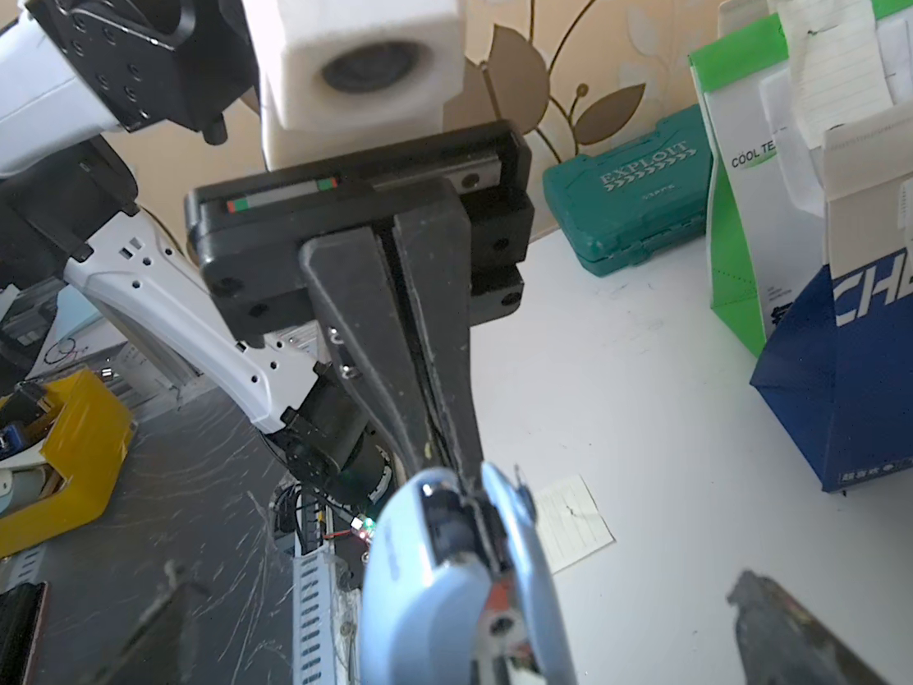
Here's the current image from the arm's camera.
**Question:** In which lateral direction, left or right, does the green-and-white bag at (767, 196) sit relative to the gripper? Tell me briefly.
**Answer:** Right.

**Question:** Give the along-axis distance from the fingertip plane to the green-and-white bag at (767, 196). Tell me briefly.
**Answer:** Around 14 inches forward.

